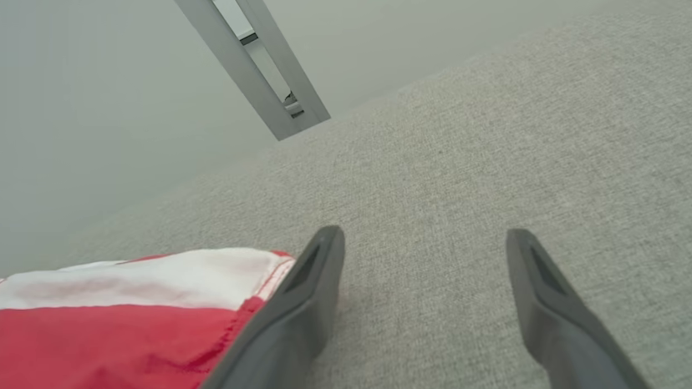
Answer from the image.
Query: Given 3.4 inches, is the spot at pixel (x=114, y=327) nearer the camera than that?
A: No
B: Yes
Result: A
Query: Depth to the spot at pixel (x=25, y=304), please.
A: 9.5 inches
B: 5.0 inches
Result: A
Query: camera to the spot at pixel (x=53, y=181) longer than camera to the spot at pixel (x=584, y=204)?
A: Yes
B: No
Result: A
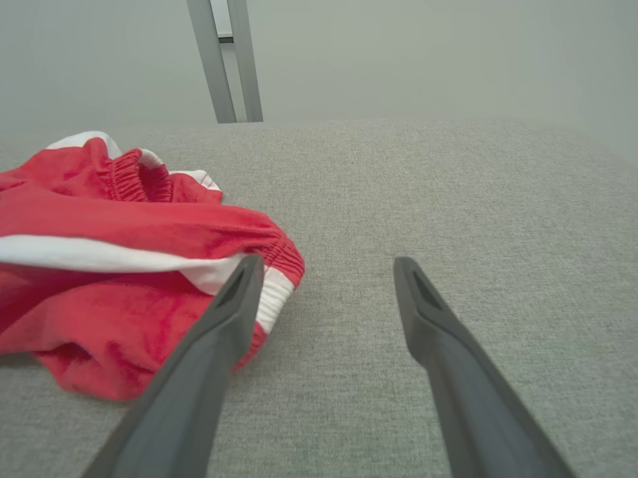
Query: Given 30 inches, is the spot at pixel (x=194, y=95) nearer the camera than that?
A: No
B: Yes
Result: B
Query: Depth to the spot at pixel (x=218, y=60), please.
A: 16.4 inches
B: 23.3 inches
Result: B
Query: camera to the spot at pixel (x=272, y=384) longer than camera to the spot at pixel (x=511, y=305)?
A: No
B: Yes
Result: A
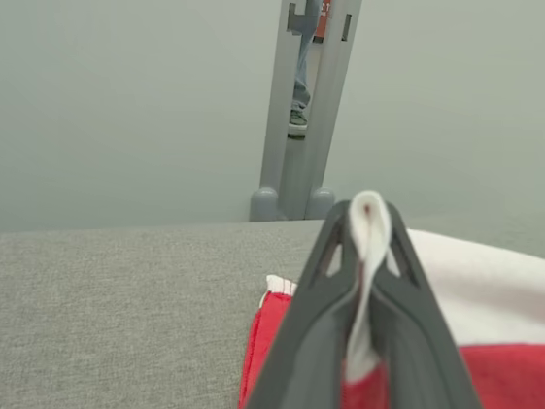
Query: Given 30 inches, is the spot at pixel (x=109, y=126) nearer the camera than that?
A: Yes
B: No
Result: A
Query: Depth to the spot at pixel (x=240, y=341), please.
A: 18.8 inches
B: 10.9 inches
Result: B
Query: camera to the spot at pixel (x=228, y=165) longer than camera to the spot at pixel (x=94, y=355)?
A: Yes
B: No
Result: A
